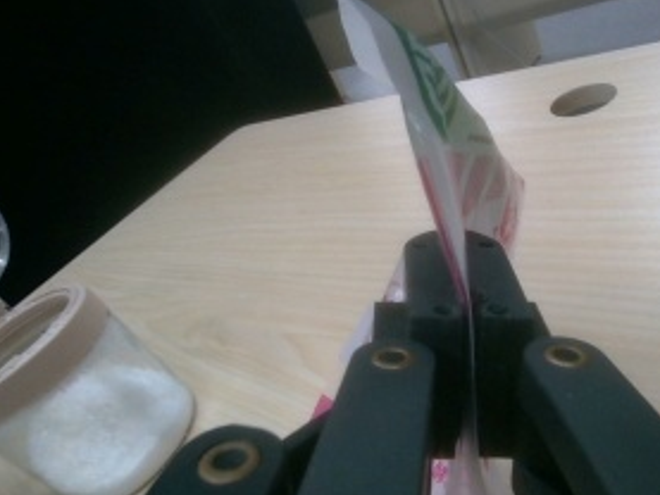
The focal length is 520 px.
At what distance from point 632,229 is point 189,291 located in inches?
13.00

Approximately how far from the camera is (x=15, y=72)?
1.214 meters

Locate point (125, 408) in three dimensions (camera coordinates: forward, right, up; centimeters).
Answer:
(27.3, -10.0, -7.9)

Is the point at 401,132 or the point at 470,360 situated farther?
the point at 401,132

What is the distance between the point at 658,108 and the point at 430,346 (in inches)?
13.14

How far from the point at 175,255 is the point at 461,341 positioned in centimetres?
46.0

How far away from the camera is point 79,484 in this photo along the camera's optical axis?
27.5cm

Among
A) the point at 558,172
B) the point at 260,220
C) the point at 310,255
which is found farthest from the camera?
the point at 260,220

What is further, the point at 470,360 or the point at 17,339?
the point at 17,339

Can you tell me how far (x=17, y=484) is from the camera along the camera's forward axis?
34.5cm

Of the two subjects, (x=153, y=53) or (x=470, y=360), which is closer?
(x=470, y=360)

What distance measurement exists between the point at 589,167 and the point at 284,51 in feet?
4.014

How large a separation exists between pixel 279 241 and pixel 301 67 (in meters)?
1.110

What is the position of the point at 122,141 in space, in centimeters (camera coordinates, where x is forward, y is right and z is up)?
(133.7, -49.9, 26.0)

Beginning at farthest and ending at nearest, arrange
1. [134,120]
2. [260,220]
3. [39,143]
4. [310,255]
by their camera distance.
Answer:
[134,120] → [39,143] → [260,220] → [310,255]

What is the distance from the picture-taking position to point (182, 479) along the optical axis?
0.054 meters

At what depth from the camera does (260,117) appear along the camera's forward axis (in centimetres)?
147.1

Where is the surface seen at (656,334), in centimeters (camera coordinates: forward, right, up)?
(19.9, 13.5, -3.6)

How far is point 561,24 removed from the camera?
1.729 metres

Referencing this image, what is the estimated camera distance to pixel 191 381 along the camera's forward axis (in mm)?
336

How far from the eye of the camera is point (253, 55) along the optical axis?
1.398 meters

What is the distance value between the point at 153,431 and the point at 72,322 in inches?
2.85

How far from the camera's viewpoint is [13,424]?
25.0 centimetres
